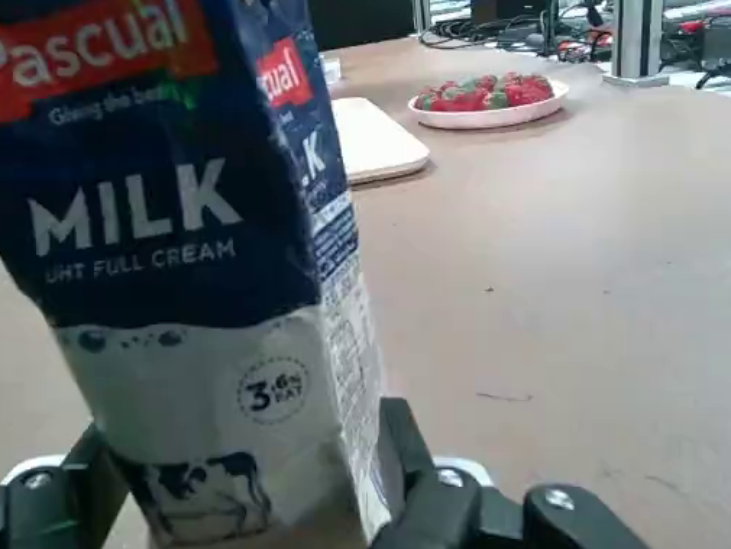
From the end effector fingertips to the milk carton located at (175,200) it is 3.7 in.
